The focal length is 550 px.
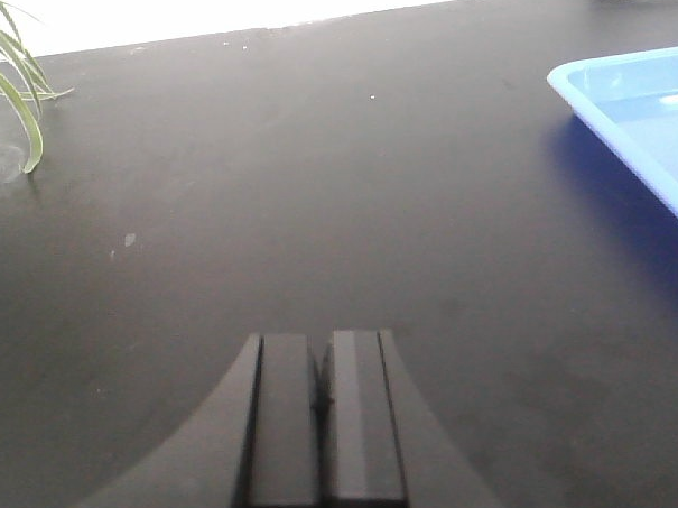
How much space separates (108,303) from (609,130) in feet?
1.11

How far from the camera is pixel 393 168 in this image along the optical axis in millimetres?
421

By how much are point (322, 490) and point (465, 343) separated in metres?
0.21

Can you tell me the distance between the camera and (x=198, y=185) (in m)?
0.44

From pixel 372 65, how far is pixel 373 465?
571 mm

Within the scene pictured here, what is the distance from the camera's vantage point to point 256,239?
1.217 ft

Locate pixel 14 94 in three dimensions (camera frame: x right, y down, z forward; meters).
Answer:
(-0.311, -0.152, 0.514)

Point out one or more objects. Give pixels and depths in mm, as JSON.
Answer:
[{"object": "black bench", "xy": [310, 187], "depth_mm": 414}]

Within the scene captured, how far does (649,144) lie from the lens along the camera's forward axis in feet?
1.32

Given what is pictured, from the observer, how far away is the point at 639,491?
214 millimetres

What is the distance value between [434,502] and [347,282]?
0.848 feet

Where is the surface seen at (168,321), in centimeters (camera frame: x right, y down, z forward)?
(-9.8, 3.9, 31.7)

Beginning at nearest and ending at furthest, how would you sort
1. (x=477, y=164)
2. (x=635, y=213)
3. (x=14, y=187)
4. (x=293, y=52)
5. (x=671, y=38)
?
(x=635, y=213)
(x=477, y=164)
(x=14, y=187)
(x=671, y=38)
(x=293, y=52)

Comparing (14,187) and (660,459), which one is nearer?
(660,459)

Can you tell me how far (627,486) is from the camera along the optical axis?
0.709ft

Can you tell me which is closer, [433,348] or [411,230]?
[433,348]

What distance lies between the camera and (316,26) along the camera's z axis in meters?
0.73

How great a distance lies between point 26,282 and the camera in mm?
363
